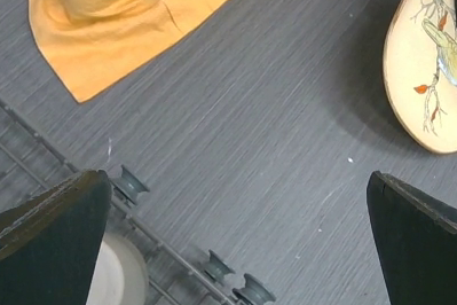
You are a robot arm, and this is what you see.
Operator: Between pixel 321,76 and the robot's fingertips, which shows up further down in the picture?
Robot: The robot's fingertips.
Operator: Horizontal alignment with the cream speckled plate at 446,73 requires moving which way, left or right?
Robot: Right.
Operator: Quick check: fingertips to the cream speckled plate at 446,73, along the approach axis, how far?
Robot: 26.1 centimeters.
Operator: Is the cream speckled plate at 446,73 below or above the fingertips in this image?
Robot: Above.
